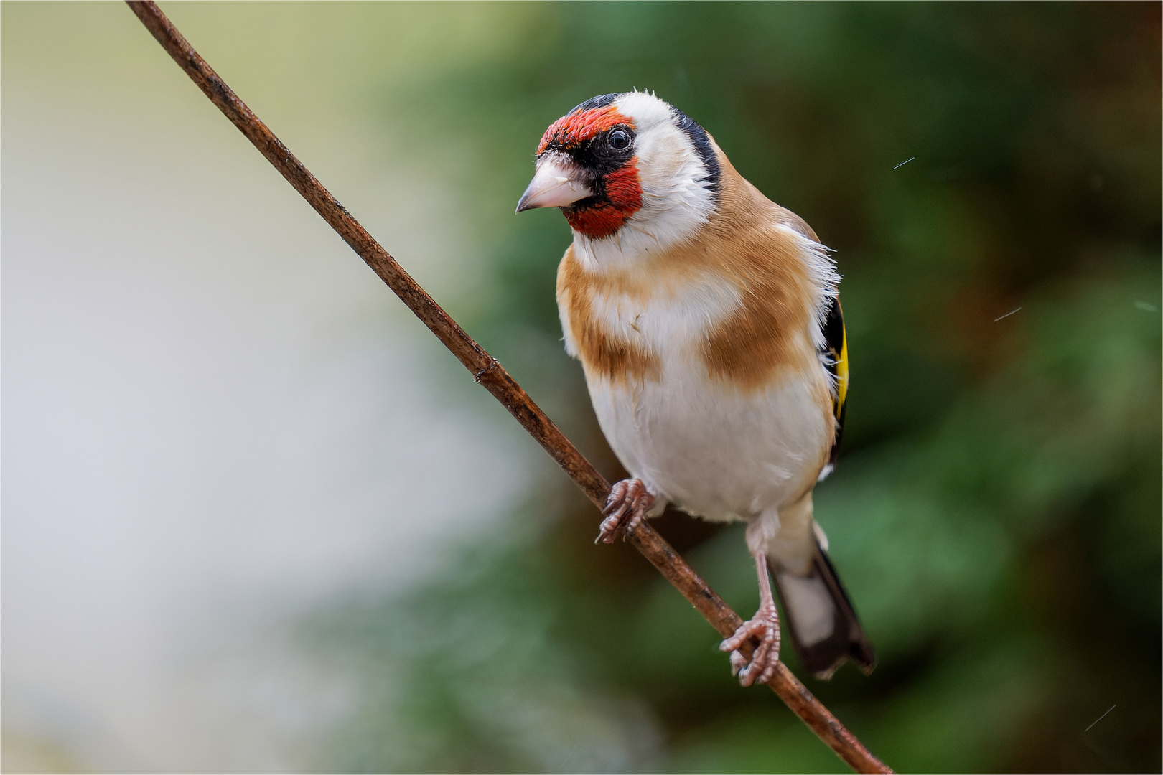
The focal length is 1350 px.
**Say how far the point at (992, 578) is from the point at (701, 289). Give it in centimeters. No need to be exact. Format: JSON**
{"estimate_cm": 13}

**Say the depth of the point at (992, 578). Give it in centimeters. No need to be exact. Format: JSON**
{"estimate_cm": 32}

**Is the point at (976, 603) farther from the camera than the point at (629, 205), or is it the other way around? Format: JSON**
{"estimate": "point at (976, 603)"}

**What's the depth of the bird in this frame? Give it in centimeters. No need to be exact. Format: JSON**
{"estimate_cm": 24}

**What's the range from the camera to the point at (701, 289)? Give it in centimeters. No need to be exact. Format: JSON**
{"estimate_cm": 24}

